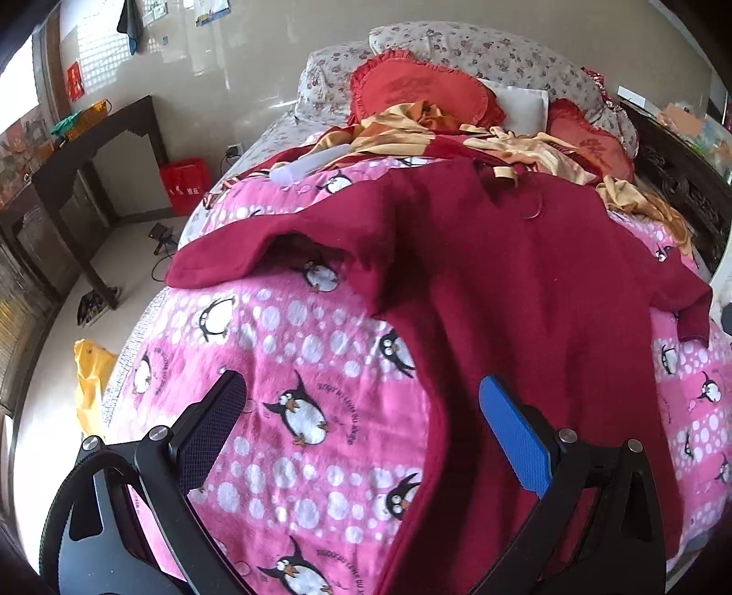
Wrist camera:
Question: Work out how far the red bag @ (185, 185) is from the camera's viewpoint. (in cm)
Answer: From the viewpoint of this photo, the red bag @ (185, 185) is 121.5 centimeters away.

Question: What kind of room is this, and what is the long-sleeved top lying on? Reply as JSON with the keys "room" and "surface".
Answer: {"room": "bedroom", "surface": "bed"}

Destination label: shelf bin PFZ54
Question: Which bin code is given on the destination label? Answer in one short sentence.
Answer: The bin code is PFZ54.

Question: Estimate, in the real 3D scene, the distance from the spot at (304, 437) to the central penguin @ (299, 414). (in cm)
Answer: The segment joining the spot at (304, 437) and the central penguin @ (299, 414) has a length of 1.9 centimeters.

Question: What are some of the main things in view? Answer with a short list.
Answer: Bed, maroon garment, penguin blanket, pillows, bags

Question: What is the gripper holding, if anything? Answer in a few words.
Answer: Nothing, its jaws are open

Question: How far does the camera sit from the pink penguin blanket @ (293, 348)? (in cm)
Answer: In this image, the depth of the pink penguin blanket @ (293, 348) is roughly 23.8 centimeters.

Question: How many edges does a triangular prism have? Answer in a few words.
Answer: Nine edges

Question: Can you tell how far the central penguin @ (299, 414) is from the camera? (in cm)
Answer: The central penguin @ (299, 414) is at a depth of 20.5 centimeters.

